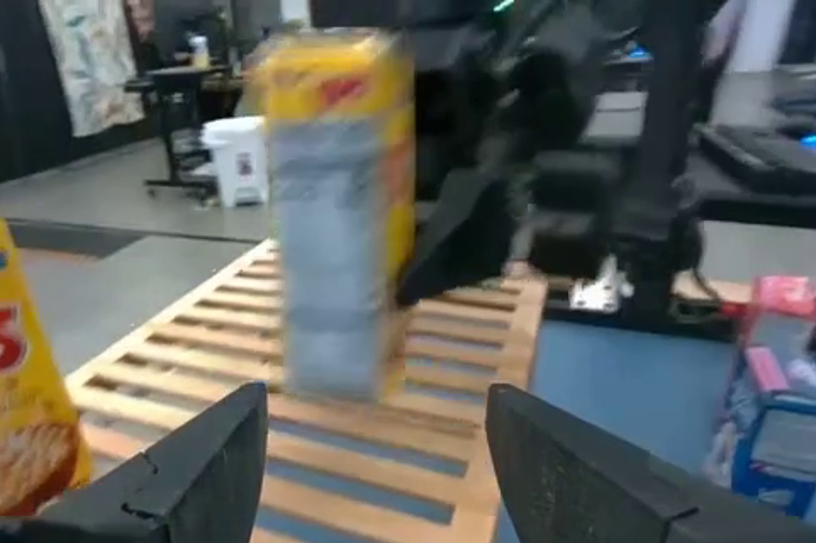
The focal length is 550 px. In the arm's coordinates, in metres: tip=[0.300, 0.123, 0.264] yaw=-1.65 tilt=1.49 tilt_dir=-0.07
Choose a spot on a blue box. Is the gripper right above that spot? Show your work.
Blue box: pixel (782, 423)
Spot straight below the gripper: below the image
Gap right in the image ≈ 0.263 m
Gap up in the image ≈ 0.189 m
Image right, in the arm's axes = (cos(yaw), sin(yaw)) = (cos(-1.65), sin(-1.65)) = (-0.079, -0.997)
Image up, in the arm's axes = (-sin(yaw), cos(yaw)) = (0.997, -0.079)
Move = gap right · image right + gap up · image up = 0.263 · (-0.079, -0.997) + 0.189 · (0.997, -0.079) = (0.168, -0.277) m
Goal = tip + move = (0.300, 0.123) + (0.168, -0.277) = (0.468, -0.154) m
Length of the move = √(0.168² + (-0.277)²) = 0.324 m
Lined up (within 0.02 m)? 0.324 ≥ 0.02, so no
